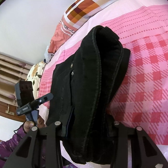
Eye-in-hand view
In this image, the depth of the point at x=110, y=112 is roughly 10.8 centimeters.
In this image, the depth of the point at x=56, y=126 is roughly 7.0 centimeters.
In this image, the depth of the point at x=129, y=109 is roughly 8.7 centimeters.
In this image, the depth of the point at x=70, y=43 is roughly 37.9 centimeters.
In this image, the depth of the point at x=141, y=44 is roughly 9.3 centimeters.
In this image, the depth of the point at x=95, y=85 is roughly 7.2 centimeters.
